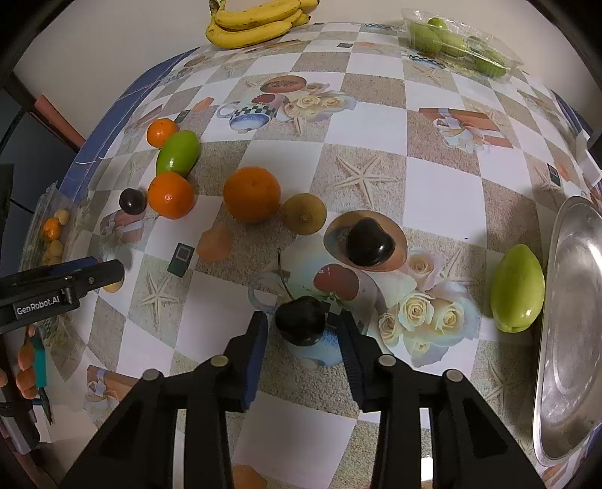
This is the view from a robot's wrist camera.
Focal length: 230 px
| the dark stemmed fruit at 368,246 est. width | 0.025 m |
